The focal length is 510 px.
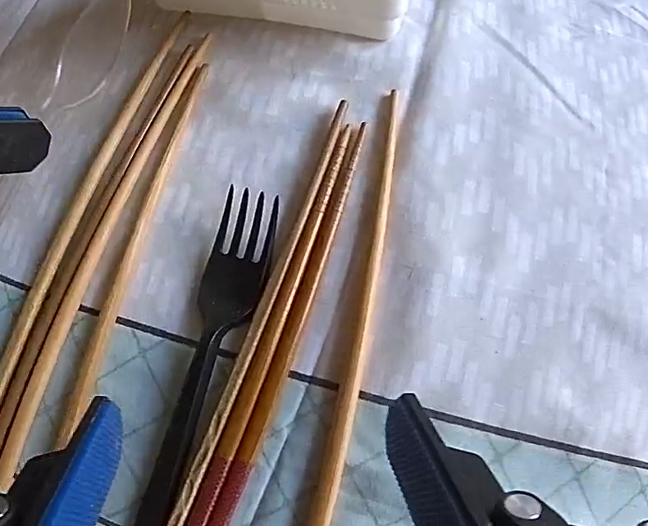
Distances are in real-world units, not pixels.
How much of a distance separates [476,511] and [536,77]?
0.208 metres

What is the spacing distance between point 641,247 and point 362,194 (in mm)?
130

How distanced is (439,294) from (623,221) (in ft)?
0.316

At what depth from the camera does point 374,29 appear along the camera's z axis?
21.9 cm

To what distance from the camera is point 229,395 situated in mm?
182

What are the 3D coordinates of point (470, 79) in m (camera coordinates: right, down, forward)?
(0.070, -0.085, 0.219)

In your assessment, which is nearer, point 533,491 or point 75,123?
point 533,491

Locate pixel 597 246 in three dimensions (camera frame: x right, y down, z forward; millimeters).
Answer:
(119, -8, 195)

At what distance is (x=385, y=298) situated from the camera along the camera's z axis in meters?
0.194

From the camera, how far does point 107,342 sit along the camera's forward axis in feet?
0.635

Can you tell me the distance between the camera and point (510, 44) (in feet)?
0.736

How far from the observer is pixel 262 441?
0.586 ft

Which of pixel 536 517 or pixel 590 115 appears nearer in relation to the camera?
pixel 536 517

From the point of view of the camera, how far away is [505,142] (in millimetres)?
210

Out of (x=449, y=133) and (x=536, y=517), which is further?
(x=449, y=133)

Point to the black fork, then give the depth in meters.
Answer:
(226, 301), 0.194 meters

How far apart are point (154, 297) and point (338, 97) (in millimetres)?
119

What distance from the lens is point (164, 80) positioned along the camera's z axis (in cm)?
22.8
